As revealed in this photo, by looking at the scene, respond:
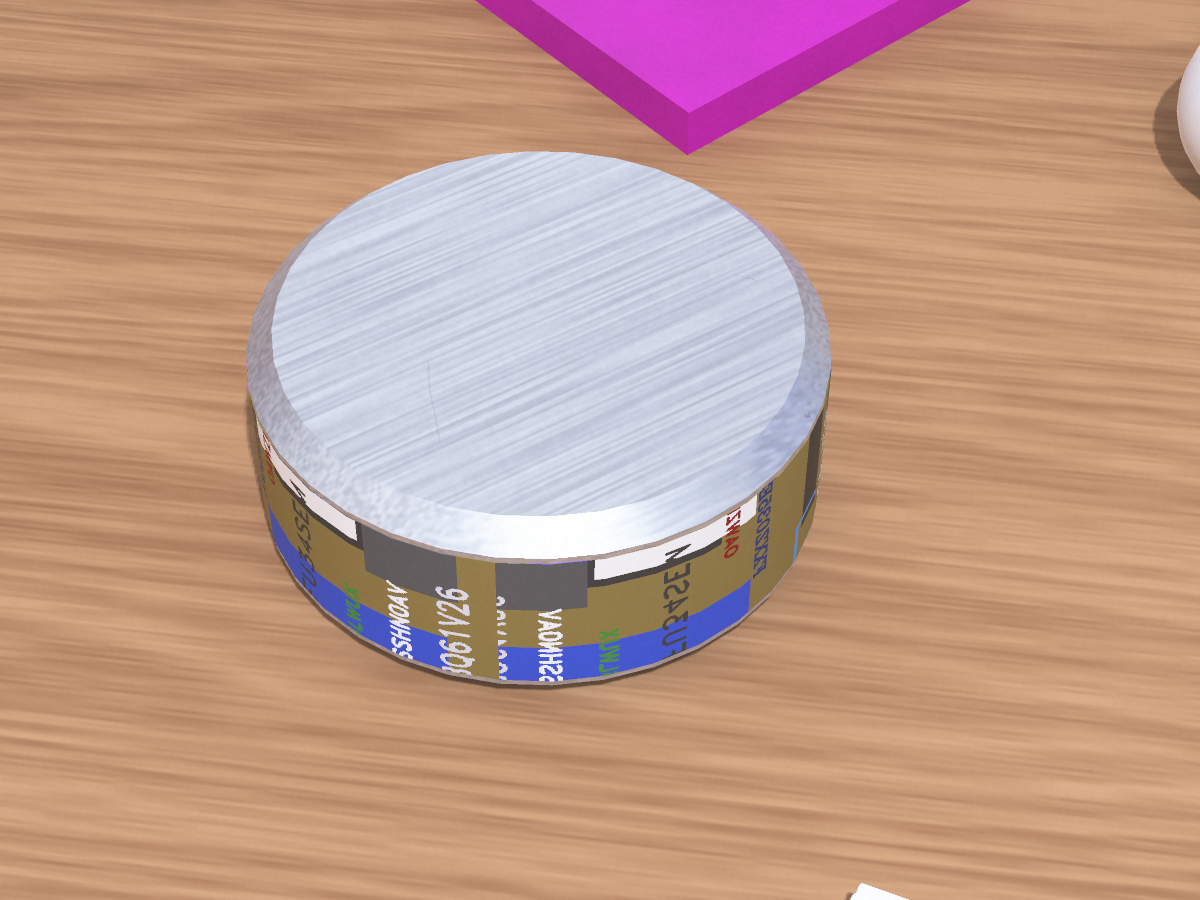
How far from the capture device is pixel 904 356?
39.4cm

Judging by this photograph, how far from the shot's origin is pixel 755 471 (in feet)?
1.088

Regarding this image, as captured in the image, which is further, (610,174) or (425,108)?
(425,108)

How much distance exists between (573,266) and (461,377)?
28 millimetres

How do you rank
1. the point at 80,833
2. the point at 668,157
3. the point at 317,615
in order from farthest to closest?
1. the point at 668,157
2. the point at 317,615
3. the point at 80,833

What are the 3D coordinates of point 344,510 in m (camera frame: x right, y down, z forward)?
(-0.035, 0.008, 0.328)

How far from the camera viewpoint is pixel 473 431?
1.093 ft

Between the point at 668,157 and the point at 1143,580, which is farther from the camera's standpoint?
the point at 668,157

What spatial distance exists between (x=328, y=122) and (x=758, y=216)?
0.265 ft

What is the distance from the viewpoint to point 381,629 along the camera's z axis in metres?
0.342

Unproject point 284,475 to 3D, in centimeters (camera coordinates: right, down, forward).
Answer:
(-4.4, 0.4, 33.8)

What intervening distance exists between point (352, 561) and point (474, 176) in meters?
0.070

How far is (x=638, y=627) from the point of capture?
1.103ft

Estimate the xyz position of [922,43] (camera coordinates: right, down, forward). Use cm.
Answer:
(6.1, -7.6, 45.3)

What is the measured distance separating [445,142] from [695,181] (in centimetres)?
4.6

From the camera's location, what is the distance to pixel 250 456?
378 mm

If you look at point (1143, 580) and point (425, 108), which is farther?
point (425, 108)

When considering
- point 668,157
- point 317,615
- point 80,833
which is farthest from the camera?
point 668,157

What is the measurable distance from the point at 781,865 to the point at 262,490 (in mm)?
96

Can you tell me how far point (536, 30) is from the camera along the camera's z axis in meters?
0.450

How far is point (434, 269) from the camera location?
0.356 metres

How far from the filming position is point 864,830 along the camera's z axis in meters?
0.330

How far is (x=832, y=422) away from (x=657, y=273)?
4.5 cm
